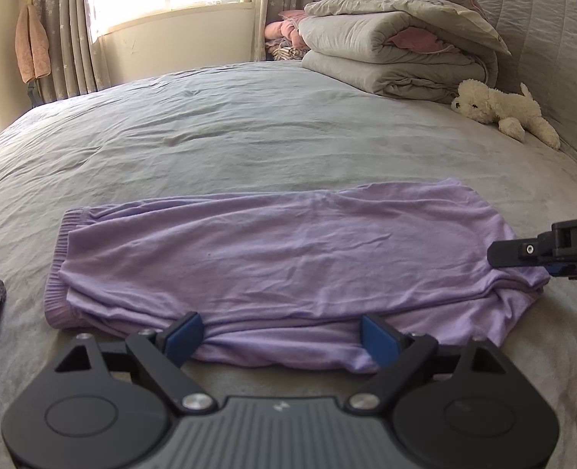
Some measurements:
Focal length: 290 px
- pixel (127, 280) distance from viewpoint (mm): 159
- pixel (328, 163) distance from viewpoint (mm): 311
- pixel (440, 247) distance from viewpoint (mm): 189
